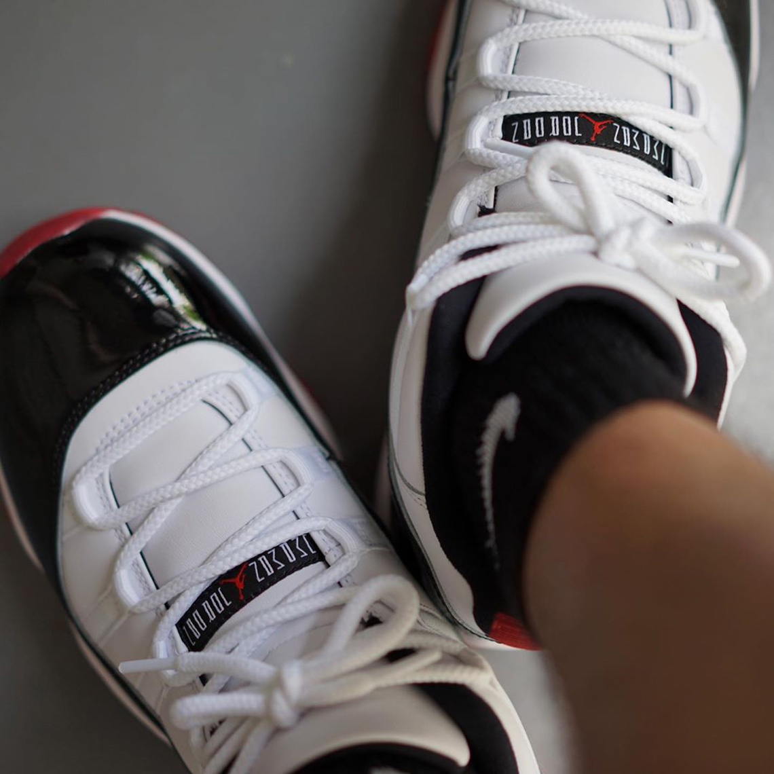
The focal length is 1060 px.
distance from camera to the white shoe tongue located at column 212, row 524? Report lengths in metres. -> 0.390 metres.
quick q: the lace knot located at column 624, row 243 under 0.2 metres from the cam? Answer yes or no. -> No.
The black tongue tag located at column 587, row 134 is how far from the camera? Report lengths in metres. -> 0.386 metres.
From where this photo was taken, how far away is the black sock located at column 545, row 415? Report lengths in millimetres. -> 299 millimetres.
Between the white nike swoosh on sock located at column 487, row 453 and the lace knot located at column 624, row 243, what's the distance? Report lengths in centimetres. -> 7.6 centimetres.
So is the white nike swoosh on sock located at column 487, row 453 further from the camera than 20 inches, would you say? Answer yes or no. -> No.
